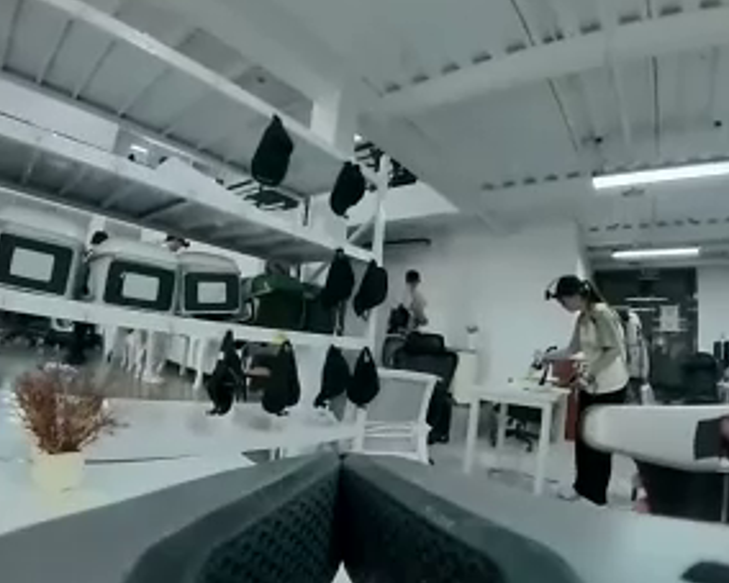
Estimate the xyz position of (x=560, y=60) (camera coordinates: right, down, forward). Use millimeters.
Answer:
(1219, -1382, 2013)

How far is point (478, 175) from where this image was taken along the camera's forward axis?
4.015 meters

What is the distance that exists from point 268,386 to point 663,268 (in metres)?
5.909

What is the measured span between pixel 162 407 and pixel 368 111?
246.0 cm

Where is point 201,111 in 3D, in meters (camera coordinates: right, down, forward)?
(-0.653, -0.728, 1.385)

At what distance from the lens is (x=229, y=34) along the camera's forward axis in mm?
1838

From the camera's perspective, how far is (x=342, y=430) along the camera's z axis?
5.754ft

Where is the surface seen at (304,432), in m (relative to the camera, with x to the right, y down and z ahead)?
(-0.249, 0.601, 1.580)

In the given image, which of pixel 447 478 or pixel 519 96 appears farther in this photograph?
pixel 519 96

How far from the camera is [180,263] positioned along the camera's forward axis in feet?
4.279

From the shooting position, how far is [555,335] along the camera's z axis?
451.9 cm

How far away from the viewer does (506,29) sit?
2.020 meters

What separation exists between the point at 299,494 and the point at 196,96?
1.549 m

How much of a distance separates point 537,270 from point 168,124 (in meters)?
4.452

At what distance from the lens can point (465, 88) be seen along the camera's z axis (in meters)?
2.409

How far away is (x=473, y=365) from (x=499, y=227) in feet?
5.782

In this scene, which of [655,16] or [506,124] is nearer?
[655,16]

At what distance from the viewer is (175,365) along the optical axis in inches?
175.71

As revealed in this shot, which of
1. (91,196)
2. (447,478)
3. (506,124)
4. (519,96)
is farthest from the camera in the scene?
(506,124)

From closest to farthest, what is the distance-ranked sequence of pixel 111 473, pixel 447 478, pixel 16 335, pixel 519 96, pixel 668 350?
pixel 447 478
pixel 111 473
pixel 519 96
pixel 16 335
pixel 668 350

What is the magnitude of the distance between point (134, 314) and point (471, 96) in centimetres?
249.0

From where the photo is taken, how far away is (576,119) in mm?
2802

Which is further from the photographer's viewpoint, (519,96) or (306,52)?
(519,96)
